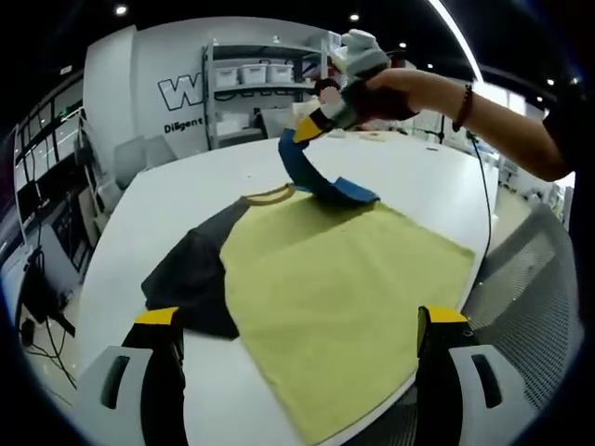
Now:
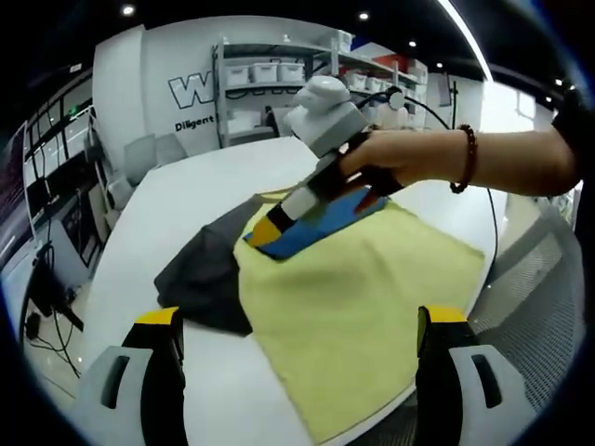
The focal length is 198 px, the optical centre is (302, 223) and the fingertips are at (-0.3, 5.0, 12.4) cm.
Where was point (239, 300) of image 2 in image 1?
[225, 304]
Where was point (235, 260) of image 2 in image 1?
[221, 263]
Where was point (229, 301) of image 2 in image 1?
[215, 305]
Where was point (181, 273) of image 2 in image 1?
[169, 277]
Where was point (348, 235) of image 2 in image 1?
[338, 236]
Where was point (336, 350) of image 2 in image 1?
[325, 353]
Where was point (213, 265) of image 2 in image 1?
[199, 268]
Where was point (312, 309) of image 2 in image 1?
[301, 312]
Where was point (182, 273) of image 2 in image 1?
[169, 277]
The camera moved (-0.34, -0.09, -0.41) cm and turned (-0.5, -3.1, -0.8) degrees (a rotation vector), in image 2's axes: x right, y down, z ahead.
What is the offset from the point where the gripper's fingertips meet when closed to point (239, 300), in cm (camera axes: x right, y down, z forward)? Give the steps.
In image 1: (225, 304)
Lens distortion: too large to triangulate
Depth: about 21.2 cm
Right of the camera: about -7.4 cm
Down from the camera: about 9.1 cm
Offset = (right, down, depth) - fingertips = (-7.4, 9.1, 21.2) - (-0.3, 5.0, 12.4) = (-7.1, 4.1, 8.8) cm
If I closed now, would that point be between the fingertips? no
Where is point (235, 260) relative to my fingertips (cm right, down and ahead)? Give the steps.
In image 1: (221, 263)
Lens distortion: small
Corrected for the turn = (221, 263) rotated by (0.5, 3.1, 0.8) degrees = (233, 259)
Disparity in x = 233 - 235 = -2 px, too small to triangulate
Depth: about 27.1 cm
Right of the camera: about -9.6 cm
Down from the camera: about 5.4 cm
Offset = (right, down, depth) - fingertips = (-9.6, 5.4, 27.1) - (-0.3, 5.0, 12.4) = (-9.3, 0.4, 14.7) cm
If I closed now, would that point be between the fingertips? no
